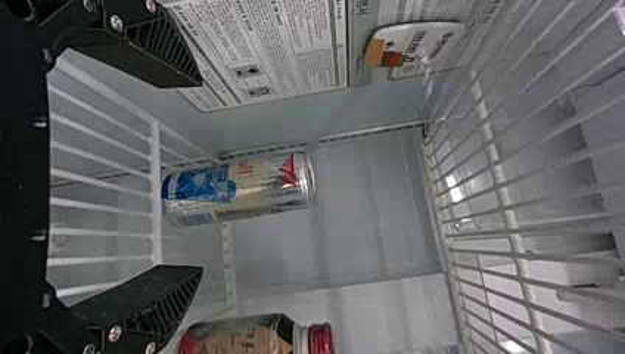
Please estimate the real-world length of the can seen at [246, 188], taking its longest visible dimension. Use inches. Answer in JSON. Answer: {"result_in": 5.2}
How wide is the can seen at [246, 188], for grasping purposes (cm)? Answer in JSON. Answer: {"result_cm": 5.0}
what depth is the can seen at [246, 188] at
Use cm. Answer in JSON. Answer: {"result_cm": 27.2}
